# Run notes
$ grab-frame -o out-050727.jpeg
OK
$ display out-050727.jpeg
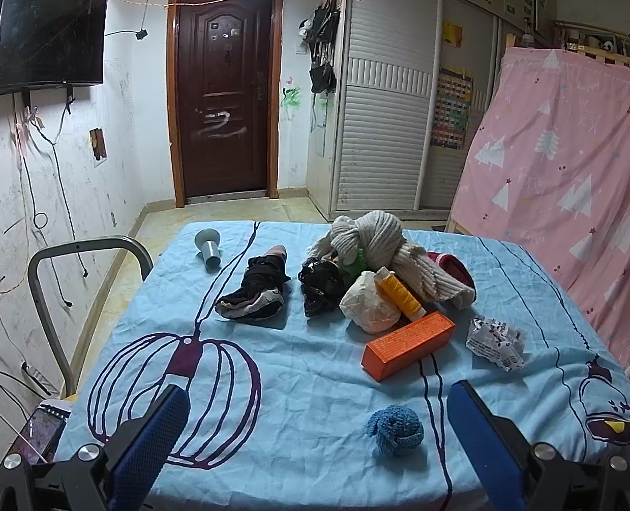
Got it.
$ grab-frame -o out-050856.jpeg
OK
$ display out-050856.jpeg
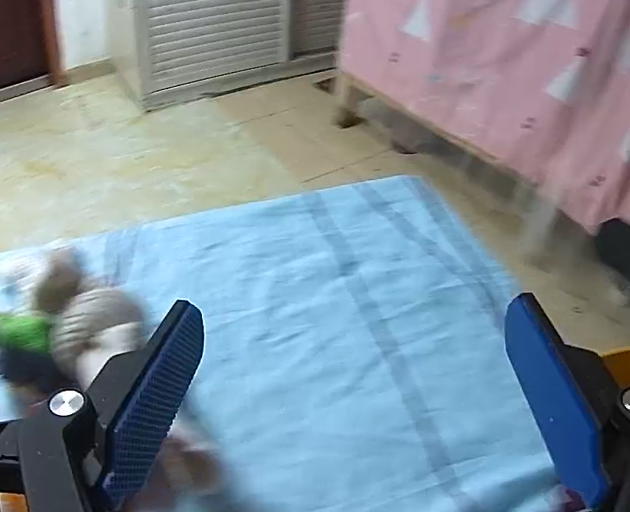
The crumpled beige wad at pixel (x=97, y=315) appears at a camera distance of 23.2cm.
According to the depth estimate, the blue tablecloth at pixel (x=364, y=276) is 33.6cm from the camera.
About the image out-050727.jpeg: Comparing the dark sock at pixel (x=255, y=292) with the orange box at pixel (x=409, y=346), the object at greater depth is the dark sock.
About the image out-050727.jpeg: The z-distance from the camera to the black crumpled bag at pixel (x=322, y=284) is 28.9cm.
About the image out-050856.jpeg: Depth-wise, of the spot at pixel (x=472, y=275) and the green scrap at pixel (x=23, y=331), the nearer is the green scrap at pixel (x=23, y=331).
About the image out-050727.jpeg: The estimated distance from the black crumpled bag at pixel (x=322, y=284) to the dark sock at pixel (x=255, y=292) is 6.2cm.
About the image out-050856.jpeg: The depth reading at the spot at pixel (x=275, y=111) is 206.6cm.
